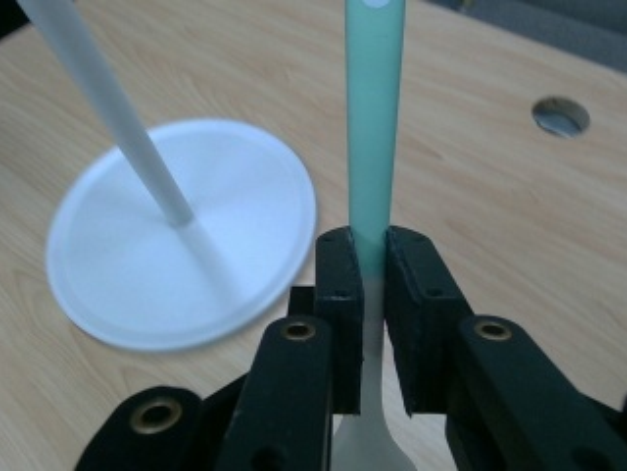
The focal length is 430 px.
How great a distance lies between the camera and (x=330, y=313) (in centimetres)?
7.6

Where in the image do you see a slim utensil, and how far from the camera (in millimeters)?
[373, 108], 81 millimeters

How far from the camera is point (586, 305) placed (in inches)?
11.04

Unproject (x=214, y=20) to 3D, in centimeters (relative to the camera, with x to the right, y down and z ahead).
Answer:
(-11.1, -24.2, 48.3)

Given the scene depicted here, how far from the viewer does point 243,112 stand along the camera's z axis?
40.3 cm

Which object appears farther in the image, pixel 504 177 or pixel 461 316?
pixel 504 177

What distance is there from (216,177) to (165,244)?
0.225 ft

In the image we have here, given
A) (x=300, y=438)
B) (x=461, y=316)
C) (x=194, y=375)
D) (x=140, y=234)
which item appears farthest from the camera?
(x=140, y=234)

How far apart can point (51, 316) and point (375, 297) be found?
0.290 metres

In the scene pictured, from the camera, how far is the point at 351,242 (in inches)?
3.84

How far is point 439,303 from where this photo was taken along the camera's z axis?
0.074 m

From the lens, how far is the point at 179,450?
0.170 ft

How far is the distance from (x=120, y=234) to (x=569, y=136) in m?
0.379

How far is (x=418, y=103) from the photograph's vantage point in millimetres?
390

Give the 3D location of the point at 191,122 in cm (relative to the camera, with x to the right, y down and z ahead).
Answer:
(-10.9, -10.1, 38.6)

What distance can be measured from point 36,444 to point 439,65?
17.43 inches

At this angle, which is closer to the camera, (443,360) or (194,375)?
(443,360)

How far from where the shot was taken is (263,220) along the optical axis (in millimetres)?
327
